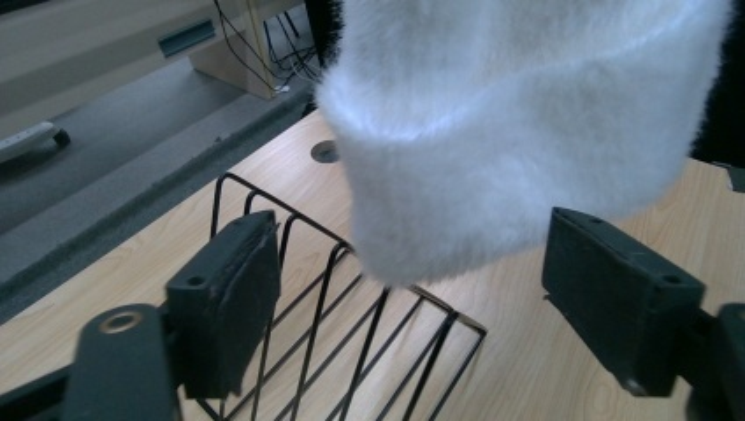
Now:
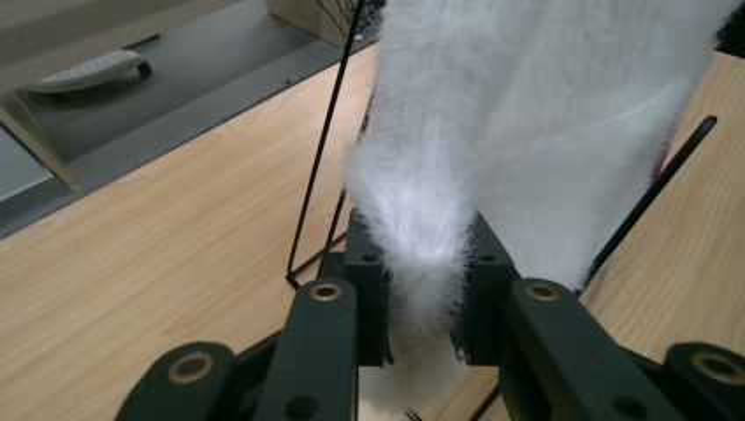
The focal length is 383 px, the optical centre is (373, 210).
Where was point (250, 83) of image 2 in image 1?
[179, 144]
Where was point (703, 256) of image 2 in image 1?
[561, 325]
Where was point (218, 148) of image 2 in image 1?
[128, 264]
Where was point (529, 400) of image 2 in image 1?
on the gripper
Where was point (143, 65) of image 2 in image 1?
[60, 135]
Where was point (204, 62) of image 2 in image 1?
[129, 125]
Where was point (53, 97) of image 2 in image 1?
out of view
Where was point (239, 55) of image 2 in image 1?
[166, 115]
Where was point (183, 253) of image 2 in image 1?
hidden
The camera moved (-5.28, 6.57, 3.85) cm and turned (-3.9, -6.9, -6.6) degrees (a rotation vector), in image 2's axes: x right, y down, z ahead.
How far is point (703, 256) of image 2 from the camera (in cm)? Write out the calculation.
In image 1: (561, 325)
Lens distortion: small
With the camera's turn undone = (561, 325) rotated by (3.9, 6.9, 6.6) degrees = (603, 328)
Parallax in x = 603 − 703 = -100 px
Pixels from centre = 603 − 373 = 230 px
Depth = (focal length × move right − pixels from centre × move ahead) / parallax = (383 × (-5.28) − 230 × 3.85) / (-100) = (-2022.24 − 885.5) / (-100) = -2907.74 / (-100) = 29.1 cm
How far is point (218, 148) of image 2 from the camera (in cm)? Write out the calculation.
In image 1: (128, 264)
Lens distortion: small
With the camera's turn undone = (128, 264) rotated by (3.9, 6.9, 6.6) degrees = (187, 211)
Parallax in y = 211 − 148 = 63 px
Pixels from centre = 211 − 210 = 1 px
Depth = (focal length × move down − pixels from centre × move ahead) / parallax = (383 × 6.57 − 1 × 3.85) / 63 = (2516.31 − 3.85) / 63 = 2512.46 / 63 = 39.9 cm
